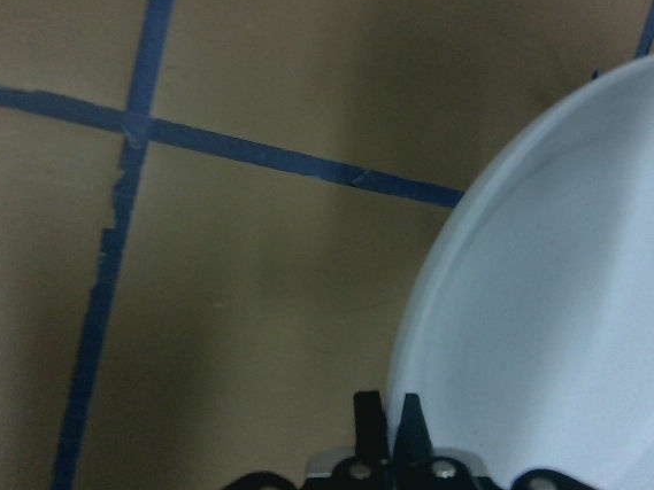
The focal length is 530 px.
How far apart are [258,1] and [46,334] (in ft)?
0.56

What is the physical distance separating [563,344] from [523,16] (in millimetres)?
160

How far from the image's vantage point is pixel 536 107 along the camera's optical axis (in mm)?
269

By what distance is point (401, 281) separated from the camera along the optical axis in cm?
27.2

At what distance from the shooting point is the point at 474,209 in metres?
0.18

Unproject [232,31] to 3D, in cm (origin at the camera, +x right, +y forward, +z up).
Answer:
(-4.0, 22.6, 9.1)

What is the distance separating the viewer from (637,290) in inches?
8.18

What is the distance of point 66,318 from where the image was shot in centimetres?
23.6

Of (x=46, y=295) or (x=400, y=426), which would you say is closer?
(x=400, y=426)

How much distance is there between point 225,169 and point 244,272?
4.9 cm

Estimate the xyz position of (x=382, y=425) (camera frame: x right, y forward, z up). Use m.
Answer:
(0.014, 0.138, -0.047)

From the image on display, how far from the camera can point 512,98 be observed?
0.27 meters

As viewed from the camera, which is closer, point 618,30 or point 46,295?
point 46,295

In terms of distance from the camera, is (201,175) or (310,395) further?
(310,395)

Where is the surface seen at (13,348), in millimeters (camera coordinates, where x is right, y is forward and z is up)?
(-134, 233, -44)

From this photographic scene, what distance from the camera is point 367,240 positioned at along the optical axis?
0.26 meters

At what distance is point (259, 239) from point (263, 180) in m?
0.03

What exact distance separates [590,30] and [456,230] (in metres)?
0.16

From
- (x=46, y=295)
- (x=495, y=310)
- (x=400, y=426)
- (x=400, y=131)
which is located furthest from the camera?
(x=400, y=131)

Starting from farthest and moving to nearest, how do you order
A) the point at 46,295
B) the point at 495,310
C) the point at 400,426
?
1. the point at 46,295
2. the point at 495,310
3. the point at 400,426

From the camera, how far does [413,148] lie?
25.8cm

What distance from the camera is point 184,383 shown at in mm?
256

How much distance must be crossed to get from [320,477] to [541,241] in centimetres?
12.3
